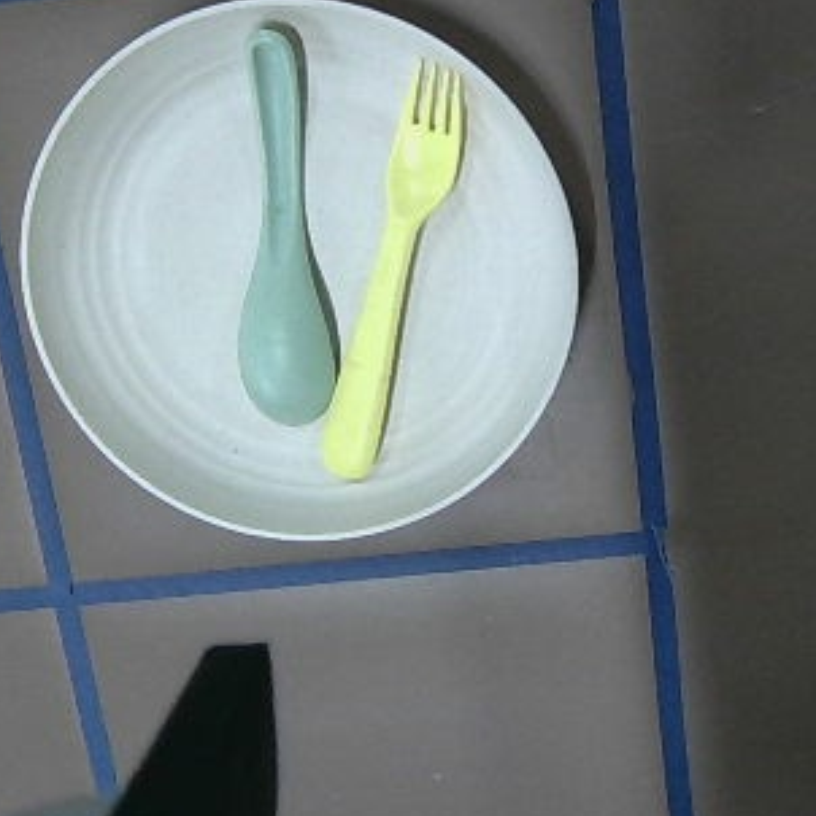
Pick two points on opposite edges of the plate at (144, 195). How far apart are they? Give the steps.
True size ≈ 20.4 cm
Edge pixels: (22, 268), (576, 268)
Size in the image = 576 - 22 = 554 px
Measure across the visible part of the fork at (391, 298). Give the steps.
True size ≈ 16.3 cm
Edge pixels: (347, 479), (447, 70)
Size in the image = √((447 - 347)² + (479 - 70)²) = 421 px
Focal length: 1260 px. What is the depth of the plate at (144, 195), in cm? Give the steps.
Distance = focal length · true size / size in the image = 1260 · 20.4 / 554 = 46.4 cm
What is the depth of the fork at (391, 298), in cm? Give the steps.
Distance = focal length · true size / size in the image = 1260 · 16.3 / 421 = 48.8 cm
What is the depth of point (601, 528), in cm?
50.3
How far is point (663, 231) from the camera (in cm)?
47.3
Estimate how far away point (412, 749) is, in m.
0.531
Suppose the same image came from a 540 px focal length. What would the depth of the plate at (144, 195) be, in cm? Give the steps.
Distance = focal length · true size / size in the image = 540 · 20.4 / 554 = 19.9 cm
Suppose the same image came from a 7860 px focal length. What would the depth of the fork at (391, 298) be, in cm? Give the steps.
Distance = focal length · true size / size in the image = 7860 · 16.3 / 421 = 304.3 cm
